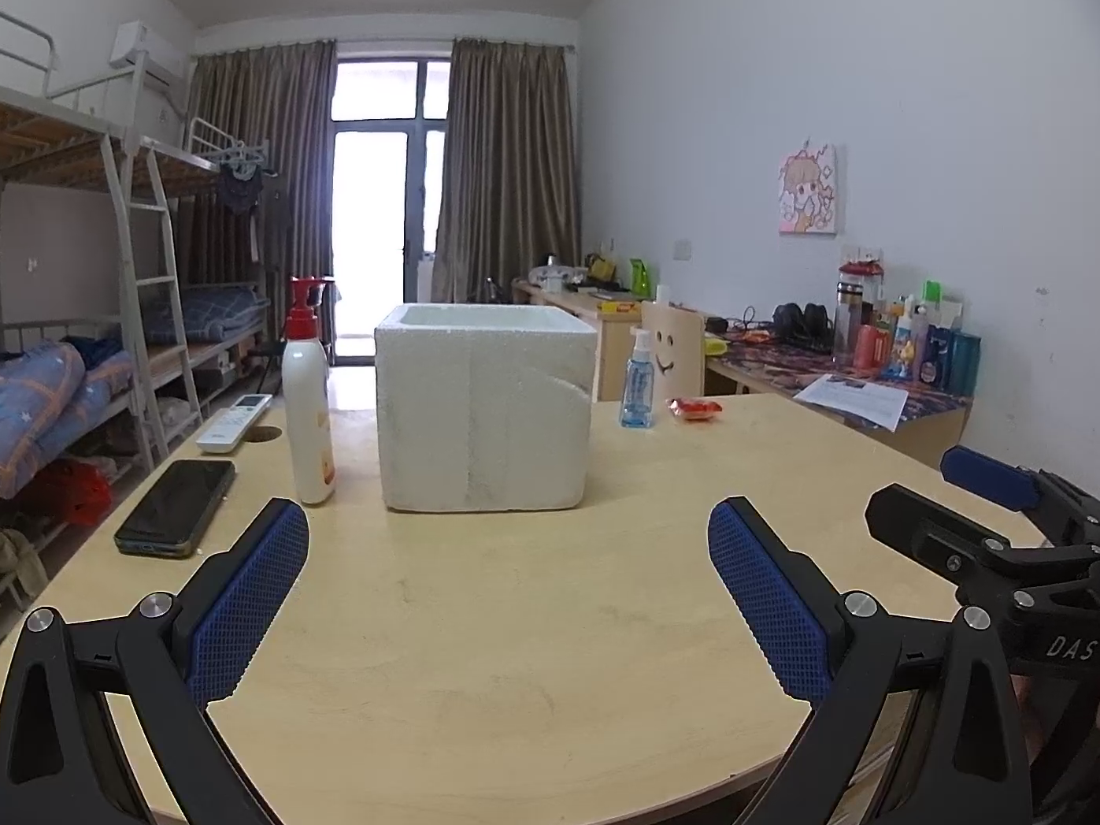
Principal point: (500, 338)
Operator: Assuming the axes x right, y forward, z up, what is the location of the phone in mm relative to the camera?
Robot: [-290, 338, -130]
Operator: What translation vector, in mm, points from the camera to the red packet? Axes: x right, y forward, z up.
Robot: [263, 643, -72]
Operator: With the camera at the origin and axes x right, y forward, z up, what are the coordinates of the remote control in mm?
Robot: [-341, 532, -78]
